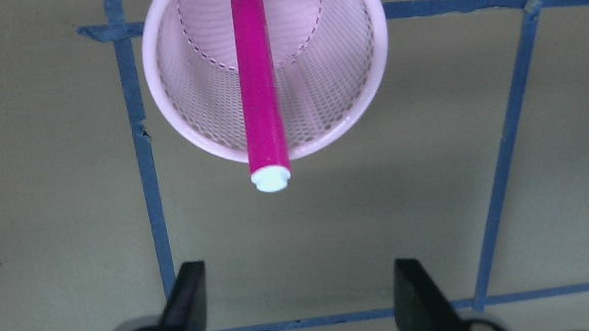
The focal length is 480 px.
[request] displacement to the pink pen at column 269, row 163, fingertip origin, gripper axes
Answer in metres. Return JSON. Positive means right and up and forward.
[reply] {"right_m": -0.010, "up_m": 0.037, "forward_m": 0.020}
